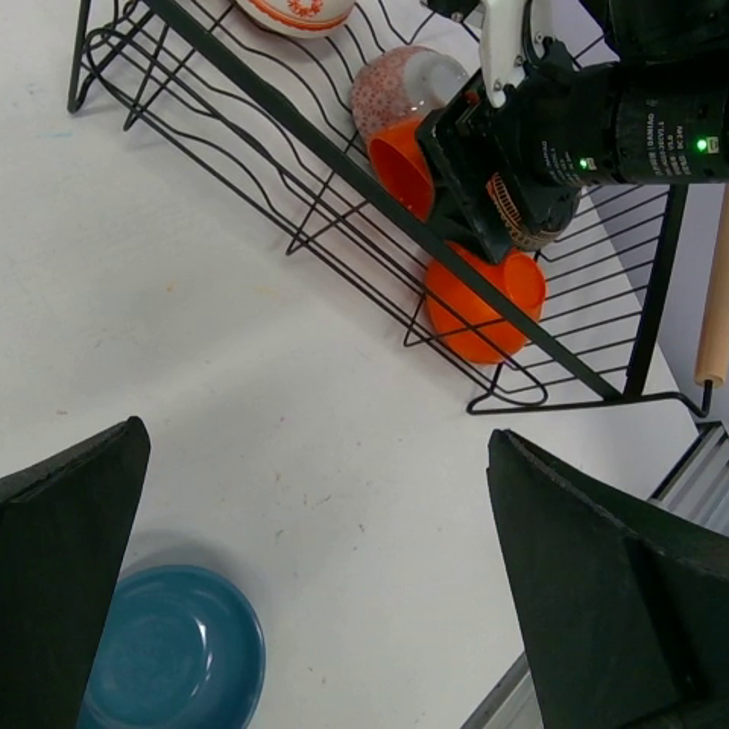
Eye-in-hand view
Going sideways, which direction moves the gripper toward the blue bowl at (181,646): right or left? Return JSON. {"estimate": "left"}
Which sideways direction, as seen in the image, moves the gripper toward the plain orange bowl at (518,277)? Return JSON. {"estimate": "right"}
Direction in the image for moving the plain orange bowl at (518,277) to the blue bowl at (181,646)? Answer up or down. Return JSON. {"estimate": "down"}
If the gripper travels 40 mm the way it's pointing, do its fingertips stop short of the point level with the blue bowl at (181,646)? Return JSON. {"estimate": false}
